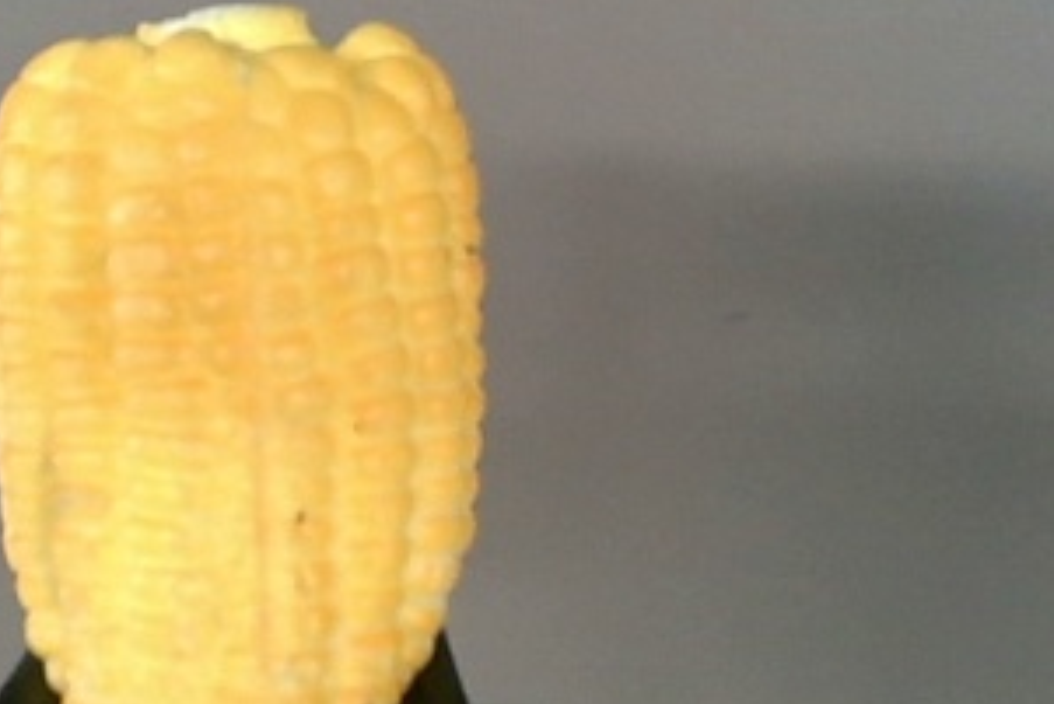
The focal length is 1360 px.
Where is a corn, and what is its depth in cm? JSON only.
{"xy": [225, 260], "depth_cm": 11.7}
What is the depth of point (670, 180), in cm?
39.4
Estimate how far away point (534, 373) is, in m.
0.406
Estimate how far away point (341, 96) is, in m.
0.121
